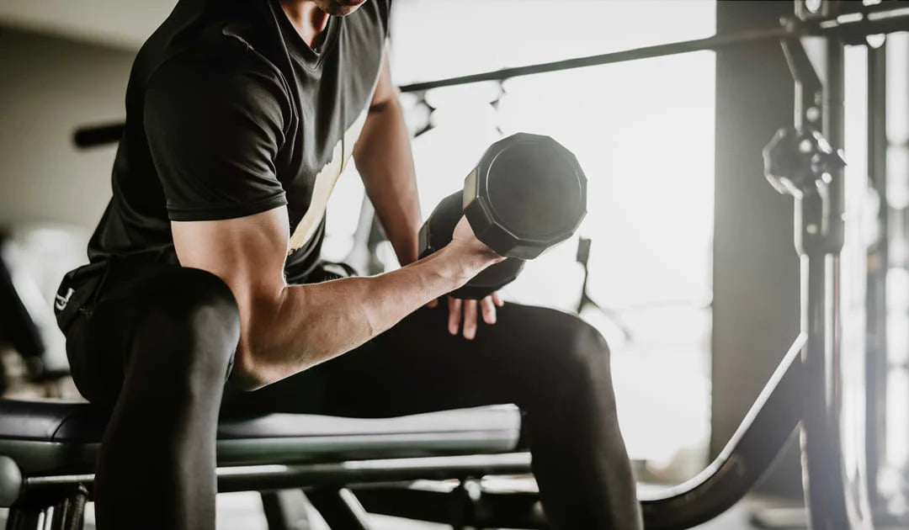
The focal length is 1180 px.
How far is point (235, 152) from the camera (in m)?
1.356
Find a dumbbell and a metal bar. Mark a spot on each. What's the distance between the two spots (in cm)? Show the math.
Dumbbell: at (512, 207), depth ~ 140.6 cm
Metal bar: at (337, 471), depth ~ 157.9 cm
Offset across the image ~ 41.3 cm
Depth offset = 157.9 - 140.6 = 17.3 cm
Distance = sqrt(offset across the image**2 + depth offset**2) = sqrt(41.3**2 + 17.3**2) = 44.8 cm
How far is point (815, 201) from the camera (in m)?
1.599
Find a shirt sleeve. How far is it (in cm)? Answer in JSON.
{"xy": [215, 140], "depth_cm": 134.9}
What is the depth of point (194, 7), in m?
1.502
